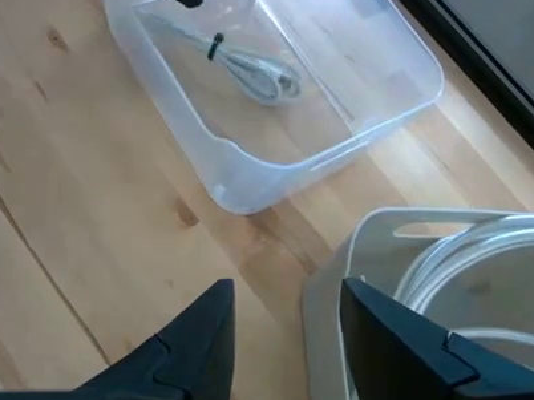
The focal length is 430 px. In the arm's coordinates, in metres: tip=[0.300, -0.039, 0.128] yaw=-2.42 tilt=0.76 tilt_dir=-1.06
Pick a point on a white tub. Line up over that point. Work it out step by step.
White tub: at (525, 295)
Spot straight below the gripper: (224, 354)
Offset right in the picture ≈ 0.167 m
Offset up in the picture ≈ 0.033 m
Picture right, in the arm's axes = (cos(yaw), sin(yaw)) = (cos(-2.42), sin(-2.42)) = (-0.751, -0.661)
Picture up, in the arm's axes = (-sin(yaw), cos(yaw)) = (0.661, -0.751)
Move = offset right × picture right + offset up × picture up = 0.167 × (-0.751, -0.661) + 0.033 × (0.661, -0.751) = (-0.104, -0.135) m
Target = tip + move = (0.300, -0.039) + (-0.104, -0.135) = (0.196, -0.174) m
Distance to move = √((-0.104)² + (-0.135)²) = 0.170 m
Lined up before moving (within 0.02 m)? 0.170 ≥ 0.02, so no
